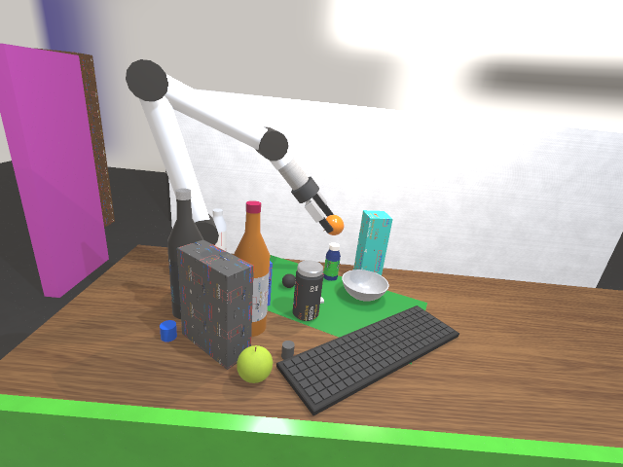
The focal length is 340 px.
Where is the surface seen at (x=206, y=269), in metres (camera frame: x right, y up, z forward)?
(-0.191, -0.066, 0.619)

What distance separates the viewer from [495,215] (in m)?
1.369

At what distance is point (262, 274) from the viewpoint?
70.9cm

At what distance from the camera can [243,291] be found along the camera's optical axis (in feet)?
2.068

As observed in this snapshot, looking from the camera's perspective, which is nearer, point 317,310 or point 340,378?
point 340,378

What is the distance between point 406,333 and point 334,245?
0.319 m

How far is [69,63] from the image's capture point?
2093 millimetres

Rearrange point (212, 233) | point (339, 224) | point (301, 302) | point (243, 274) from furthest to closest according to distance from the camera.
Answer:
point (339, 224)
point (212, 233)
point (301, 302)
point (243, 274)

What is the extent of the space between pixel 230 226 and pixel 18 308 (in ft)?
5.481

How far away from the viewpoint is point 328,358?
2.284 feet

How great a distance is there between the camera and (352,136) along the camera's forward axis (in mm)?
1263

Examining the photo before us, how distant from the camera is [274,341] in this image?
75.4cm

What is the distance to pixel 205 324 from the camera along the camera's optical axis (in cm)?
67.1

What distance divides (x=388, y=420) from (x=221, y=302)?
362 millimetres

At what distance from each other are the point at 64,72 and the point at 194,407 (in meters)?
2.343

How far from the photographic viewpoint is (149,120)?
0.763 meters

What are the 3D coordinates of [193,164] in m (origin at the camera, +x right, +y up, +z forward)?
(-0.458, 0.266, 1.315)

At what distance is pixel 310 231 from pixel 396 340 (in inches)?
28.23

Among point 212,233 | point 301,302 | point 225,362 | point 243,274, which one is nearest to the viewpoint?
point 243,274

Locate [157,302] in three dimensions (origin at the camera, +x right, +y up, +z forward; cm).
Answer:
(-38.3, -17.0, 84.3)

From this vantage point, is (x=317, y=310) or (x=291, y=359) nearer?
(x=291, y=359)

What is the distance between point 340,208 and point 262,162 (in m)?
0.356

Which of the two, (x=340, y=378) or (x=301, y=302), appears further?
(x=301, y=302)
